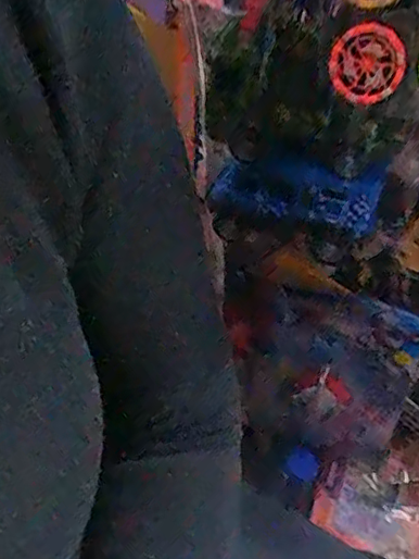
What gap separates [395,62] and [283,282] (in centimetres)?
24.2

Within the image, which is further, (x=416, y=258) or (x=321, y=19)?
(x=416, y=258)

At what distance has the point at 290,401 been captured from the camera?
0.64 m

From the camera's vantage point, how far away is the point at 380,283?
52.4 cm

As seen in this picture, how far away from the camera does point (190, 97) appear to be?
1.531 feet

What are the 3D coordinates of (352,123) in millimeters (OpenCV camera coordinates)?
(86, -94, 364)

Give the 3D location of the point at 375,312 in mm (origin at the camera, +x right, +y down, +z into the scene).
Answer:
(152, 30, 550)

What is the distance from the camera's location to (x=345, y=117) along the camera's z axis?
0.37 m

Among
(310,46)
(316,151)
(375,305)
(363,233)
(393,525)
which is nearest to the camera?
(310,46)

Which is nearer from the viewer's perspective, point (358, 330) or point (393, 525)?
point (358, 330)

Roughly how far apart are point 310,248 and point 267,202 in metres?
0.06

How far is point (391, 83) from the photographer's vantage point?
13.00 inches

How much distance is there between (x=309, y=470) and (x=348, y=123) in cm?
50.0

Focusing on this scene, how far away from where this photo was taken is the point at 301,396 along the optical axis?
62.0 cm

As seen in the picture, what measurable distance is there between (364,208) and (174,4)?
212 mm

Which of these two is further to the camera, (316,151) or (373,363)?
(373,363)

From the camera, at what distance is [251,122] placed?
433mm

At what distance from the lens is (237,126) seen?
0.45 metres

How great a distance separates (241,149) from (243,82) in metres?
0.05

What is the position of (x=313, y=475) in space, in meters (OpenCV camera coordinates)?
(0.128, 0.242, 0.740)

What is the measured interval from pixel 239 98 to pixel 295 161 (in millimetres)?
61

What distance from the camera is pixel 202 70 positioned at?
18.05 inches

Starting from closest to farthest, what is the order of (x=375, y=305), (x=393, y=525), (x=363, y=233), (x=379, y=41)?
(x=379, y=41), (x=363, y=233), (x=375, y=305), (x=393, y=525)
